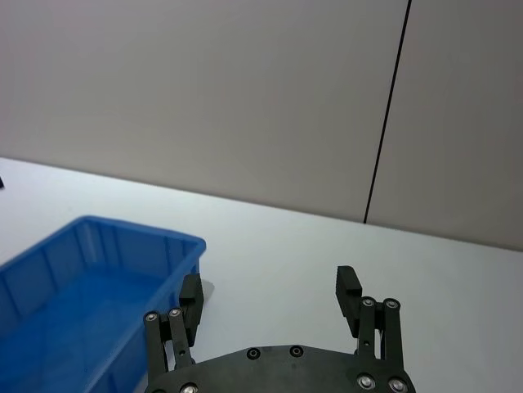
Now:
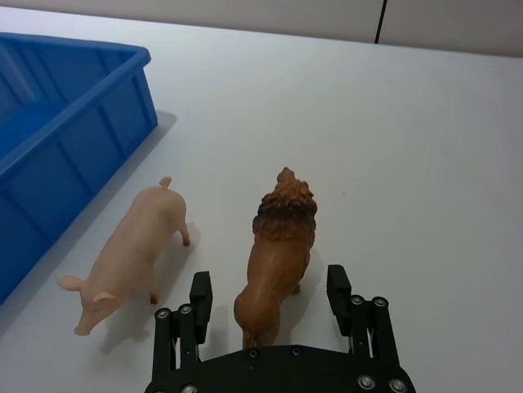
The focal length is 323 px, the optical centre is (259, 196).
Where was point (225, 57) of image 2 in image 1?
[248, 229]
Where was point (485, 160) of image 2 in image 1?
[463, 339]
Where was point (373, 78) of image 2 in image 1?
[367, 256]
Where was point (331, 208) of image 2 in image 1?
hidden
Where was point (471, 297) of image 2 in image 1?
out of view
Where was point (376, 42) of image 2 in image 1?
[364, 221]
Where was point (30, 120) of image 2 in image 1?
[93, 283]
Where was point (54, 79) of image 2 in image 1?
[120, 250]
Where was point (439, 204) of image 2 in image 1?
[434, 380]
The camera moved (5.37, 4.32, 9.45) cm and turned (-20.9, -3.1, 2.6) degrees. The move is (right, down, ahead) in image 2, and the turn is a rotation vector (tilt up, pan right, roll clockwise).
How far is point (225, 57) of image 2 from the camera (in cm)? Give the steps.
In image 1: (248, 229)
Lens distortion: small
Without the rotation = (248, 229) rotated by (20.9, 3.1, -2.6) degrees = (264, 109)
Disparity in y = 109 - 57 = 52 px
Pixels from centre = 109 - 196 = -87 px
Depth = (focal length * move down - pixels from centre * move ahead) / disparity = (323 * 4.32 - (-87) * 9.45) / 52 = (1395.36 - (-822.15)) / 52 = 2217.51 / 52 = 42.6 cm
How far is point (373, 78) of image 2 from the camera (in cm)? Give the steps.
In image 1: (367, 256)
Lens distortion: small
Without the rotation = (367, 256) rotated by (20.9, 3.1, -2.6) degrees = (387, 131)
Disparity in y = 131 - 78 = 53 px
Pixels from centre = 131 - 196 = -65 px
Depth = (focal length * move down - pixels from centre * move ahead) / disparity = (323 * 4.32 - (-65) * 9.45) / 53 = (1395.36 - (-614.25)) / 53 = 2009.61 / 53 = 37.9 cm
